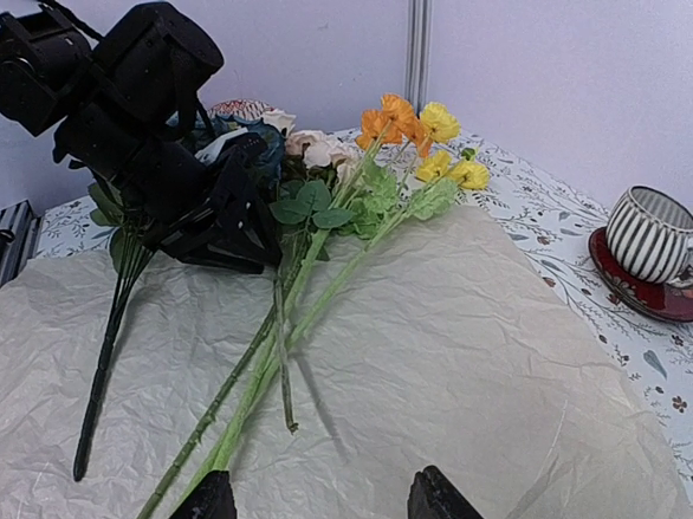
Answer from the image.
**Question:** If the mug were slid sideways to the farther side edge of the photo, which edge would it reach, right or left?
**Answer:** left

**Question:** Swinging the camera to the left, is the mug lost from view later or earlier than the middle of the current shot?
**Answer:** earlier

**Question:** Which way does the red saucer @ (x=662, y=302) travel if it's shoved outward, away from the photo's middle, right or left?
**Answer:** right

